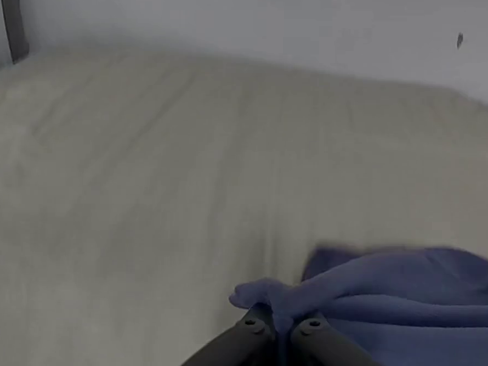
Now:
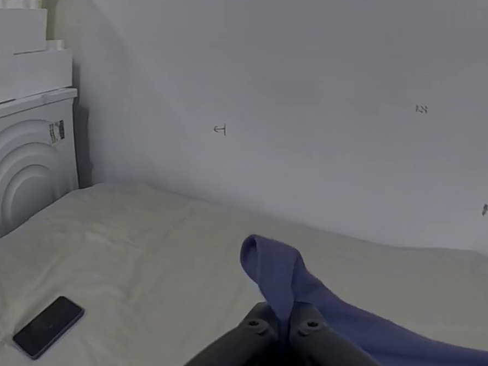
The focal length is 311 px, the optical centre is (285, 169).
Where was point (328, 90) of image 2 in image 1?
out of view
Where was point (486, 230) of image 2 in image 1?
[462, 67]
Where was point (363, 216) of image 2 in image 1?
[317, 45]
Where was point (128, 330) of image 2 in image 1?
[27, 162]
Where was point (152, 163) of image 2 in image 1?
[85, 24]
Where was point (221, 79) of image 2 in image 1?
out of view
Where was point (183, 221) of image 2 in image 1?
[112, 64]
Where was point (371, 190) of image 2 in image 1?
[324, 13]
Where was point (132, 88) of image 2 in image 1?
out of view
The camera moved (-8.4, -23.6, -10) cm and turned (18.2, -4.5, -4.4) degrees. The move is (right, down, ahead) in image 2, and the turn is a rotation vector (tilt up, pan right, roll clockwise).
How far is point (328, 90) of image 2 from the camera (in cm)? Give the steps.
In image 1: out of view, so can't triangulate
Estimated depth ≈ 95.8 cm
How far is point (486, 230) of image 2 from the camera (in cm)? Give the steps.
In image 1: (462, 67)
Lens distortion: too large to triangulate
Estimated depth ≈ 99.6 cm
